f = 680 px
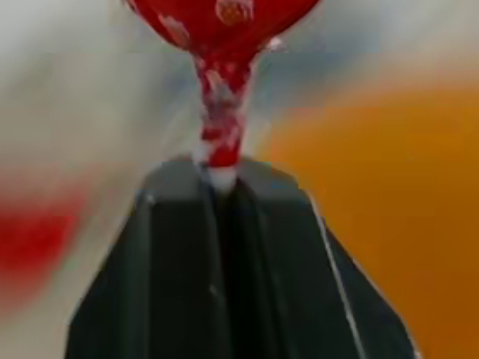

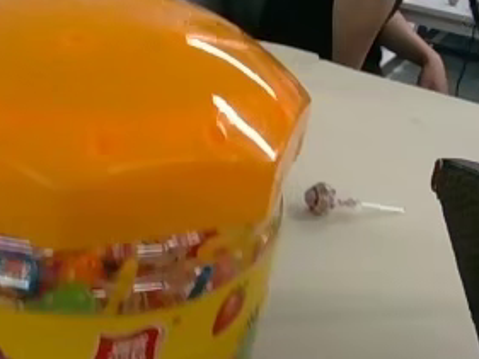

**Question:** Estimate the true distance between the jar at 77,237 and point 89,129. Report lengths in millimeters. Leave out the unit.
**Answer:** 24

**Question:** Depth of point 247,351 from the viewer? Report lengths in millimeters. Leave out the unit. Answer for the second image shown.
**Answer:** 215

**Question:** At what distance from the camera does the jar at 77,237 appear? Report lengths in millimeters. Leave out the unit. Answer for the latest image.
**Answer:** 144

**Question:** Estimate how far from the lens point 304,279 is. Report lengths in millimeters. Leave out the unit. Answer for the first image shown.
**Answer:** 67

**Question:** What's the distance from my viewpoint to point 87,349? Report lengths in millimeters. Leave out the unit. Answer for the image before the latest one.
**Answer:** 63

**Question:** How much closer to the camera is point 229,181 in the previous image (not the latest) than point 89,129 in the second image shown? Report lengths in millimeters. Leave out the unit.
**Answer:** 54

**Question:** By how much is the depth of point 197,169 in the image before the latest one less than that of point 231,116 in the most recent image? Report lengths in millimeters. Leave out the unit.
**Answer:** 73

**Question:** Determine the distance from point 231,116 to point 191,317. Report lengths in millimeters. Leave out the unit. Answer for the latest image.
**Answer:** 51

